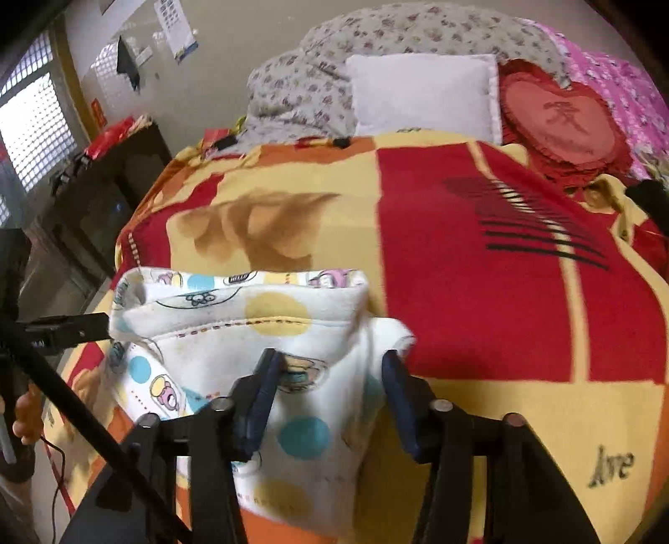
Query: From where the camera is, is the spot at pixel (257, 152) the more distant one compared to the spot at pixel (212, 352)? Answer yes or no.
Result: Yes.
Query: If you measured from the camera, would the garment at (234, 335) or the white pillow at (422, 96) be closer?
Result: The nearer one is the garment.
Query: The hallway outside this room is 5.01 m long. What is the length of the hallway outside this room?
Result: The hallway outside this room is 5.01 m long.
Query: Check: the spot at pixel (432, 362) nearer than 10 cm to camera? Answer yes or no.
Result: No.
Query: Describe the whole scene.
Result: A black gripper is positioned over a bed, close to a folded white cloth with coloured dots and small printed pictures. The bed has a patterned cover in red, yellow and orange, with cushions and other fabrics piled at the far end. A window and a dark piece of furniture with red items on it are on the left.
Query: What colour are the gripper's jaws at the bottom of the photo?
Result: Black
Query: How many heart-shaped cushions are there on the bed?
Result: One
